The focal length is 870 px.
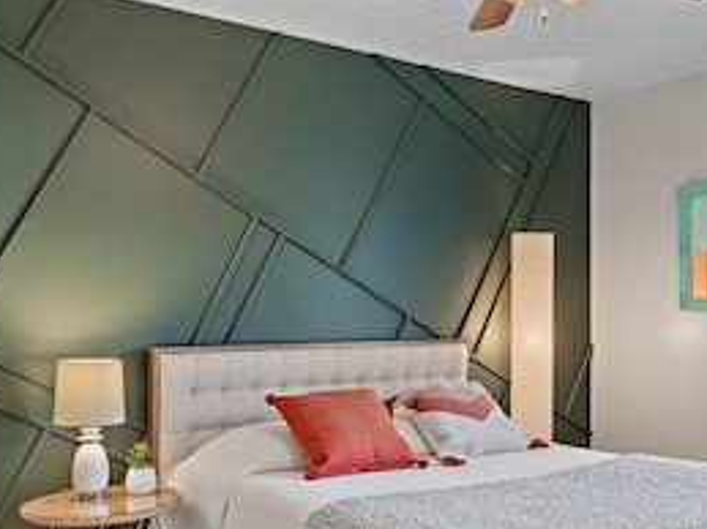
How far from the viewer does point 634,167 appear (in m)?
5.21

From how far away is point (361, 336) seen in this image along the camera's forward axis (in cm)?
457

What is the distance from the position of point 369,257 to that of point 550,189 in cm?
139

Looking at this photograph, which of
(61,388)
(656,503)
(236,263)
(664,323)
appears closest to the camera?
(656,503)

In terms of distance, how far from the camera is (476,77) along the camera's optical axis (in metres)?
5.02

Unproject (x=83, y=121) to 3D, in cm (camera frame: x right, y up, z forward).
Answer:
(-112, 60, 385)

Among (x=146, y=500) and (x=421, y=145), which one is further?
(x=421, y=145)

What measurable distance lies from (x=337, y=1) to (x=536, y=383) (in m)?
2.31

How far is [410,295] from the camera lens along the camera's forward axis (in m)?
4.76

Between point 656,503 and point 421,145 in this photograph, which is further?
point 421,145

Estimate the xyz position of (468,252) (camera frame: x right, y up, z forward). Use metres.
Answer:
(0.67, 0.07, 4.97)

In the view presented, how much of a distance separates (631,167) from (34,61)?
335 cm

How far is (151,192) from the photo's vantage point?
13.1 ft

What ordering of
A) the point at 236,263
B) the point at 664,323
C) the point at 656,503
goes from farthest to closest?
the point at 664,323
the point at 236,263
the point at 656,503

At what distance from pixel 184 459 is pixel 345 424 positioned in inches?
30.6

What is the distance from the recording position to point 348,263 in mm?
4537

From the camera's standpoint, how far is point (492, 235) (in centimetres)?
507

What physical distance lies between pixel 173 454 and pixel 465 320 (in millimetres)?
1864

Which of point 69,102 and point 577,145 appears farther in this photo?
point 577,145

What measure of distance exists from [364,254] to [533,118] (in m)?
1.50

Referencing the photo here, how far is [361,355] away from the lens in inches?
175

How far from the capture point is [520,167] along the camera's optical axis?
17.0ft

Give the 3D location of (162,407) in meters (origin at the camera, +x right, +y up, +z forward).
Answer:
(-0.82, -0.63, 3.86)
